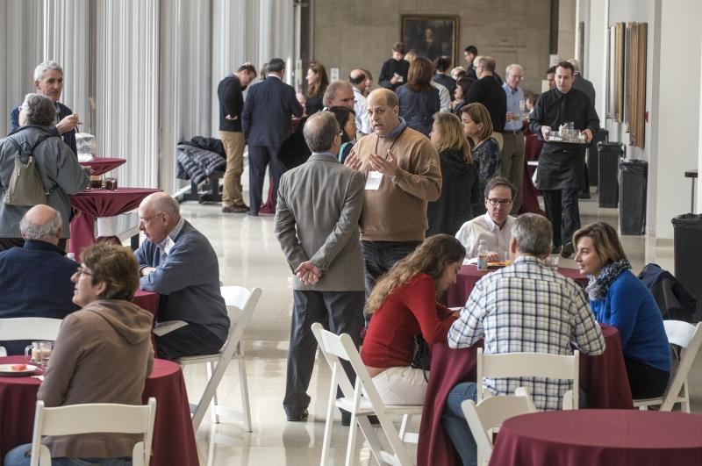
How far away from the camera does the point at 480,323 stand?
6.26 metres

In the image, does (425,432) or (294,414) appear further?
(294,414)

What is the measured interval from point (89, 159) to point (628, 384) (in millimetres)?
6154

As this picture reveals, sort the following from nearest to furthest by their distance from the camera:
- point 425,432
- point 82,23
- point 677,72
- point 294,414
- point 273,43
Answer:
point 425,432
point 294,414
point 82,23
point 677,72
point 273,43

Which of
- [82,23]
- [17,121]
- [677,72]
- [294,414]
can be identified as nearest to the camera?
[294,414]

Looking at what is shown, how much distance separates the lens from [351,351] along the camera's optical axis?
6241mm

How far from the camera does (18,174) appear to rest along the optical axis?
31.9 feet

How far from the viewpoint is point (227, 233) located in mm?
17854

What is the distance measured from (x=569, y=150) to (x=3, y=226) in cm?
687

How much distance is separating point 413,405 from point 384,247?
7.42ft

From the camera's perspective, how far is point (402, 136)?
8.90 metres

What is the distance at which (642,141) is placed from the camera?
19560 mm

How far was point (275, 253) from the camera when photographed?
52.7 feet

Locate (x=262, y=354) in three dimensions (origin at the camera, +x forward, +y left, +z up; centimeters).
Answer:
(1028, 52, -72)

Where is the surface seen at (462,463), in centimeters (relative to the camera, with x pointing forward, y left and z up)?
(654, -42, -86)

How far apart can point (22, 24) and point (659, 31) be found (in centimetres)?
805

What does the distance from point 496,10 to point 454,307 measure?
34.0 meters

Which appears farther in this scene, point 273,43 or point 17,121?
point 273,43

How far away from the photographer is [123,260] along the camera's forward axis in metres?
5.37

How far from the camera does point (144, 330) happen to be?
5.34m

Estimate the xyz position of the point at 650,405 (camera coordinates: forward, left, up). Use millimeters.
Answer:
(7470, -1282, -739)

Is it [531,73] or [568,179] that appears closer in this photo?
[568,179]

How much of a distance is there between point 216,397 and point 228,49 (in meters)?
19.9
